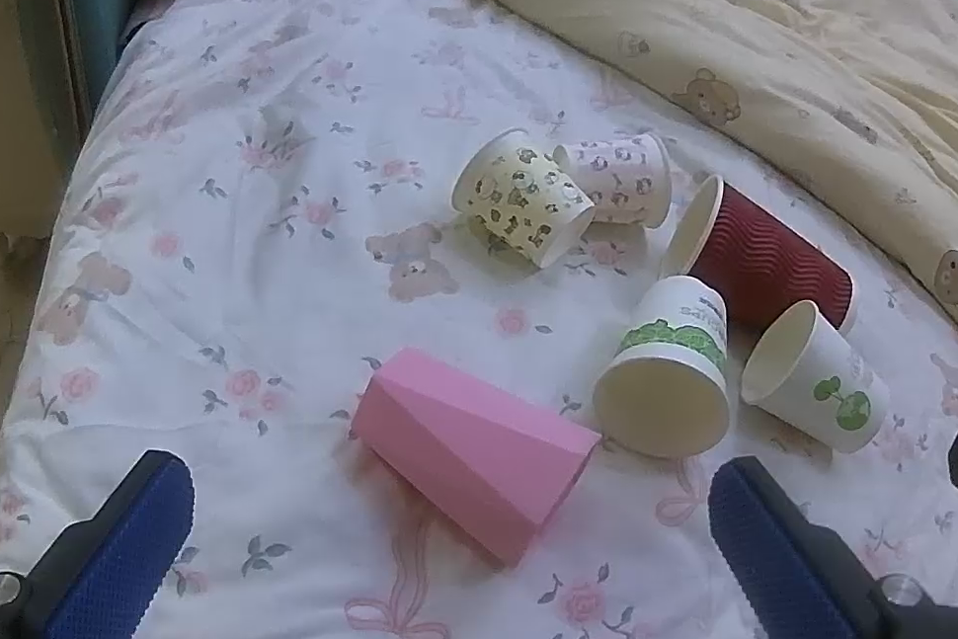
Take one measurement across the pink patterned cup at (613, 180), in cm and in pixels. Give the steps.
Physical size: about 5.9 cm
Endpoints: (608, 140), (620, 225)
Size in pixels = sqrt((620 - 608)^2 + (225 - 140)^2) = 86 px
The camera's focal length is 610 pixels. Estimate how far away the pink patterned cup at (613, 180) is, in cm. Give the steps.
Distance = focal length * physical size / size in pixels = 610 * 5.9 / 86 = 41.8 cm
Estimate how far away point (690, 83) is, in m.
0.53
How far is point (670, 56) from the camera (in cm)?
53.0
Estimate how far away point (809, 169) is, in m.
0.47
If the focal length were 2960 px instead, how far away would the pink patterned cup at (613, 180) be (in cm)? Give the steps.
Distance = focal length * physical size / size in pixels = 2960 * 5.9 / 86 = 203.1 cm
